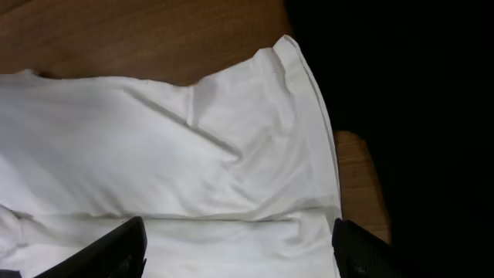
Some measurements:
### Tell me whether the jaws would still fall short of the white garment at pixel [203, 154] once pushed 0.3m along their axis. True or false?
False.

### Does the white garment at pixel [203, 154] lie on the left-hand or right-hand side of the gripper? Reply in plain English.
Compared with the jaws, the white garment at pixel [203, 154] is off to the left.

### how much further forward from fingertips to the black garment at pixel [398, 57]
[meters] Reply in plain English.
The gripper's remaining advance to be level with the black garment at pixel [398, 57] is 0.222m.

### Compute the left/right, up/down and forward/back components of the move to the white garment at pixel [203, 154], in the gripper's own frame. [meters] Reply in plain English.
The fingertips will meet the white garment at pixel [203, 154] after a gripper-frame move of 0.058m left, 0.091m down and 0.230m forward.

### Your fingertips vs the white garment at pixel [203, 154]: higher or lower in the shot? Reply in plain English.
The fingertips are lower in the shot.

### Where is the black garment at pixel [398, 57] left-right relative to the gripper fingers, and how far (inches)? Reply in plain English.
Measured sideways from the fingers, the position of the black garment at pixel [398, 57] is 6.8in right.

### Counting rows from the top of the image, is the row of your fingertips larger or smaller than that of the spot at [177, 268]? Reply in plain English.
The row number is smaller for the fingertips.

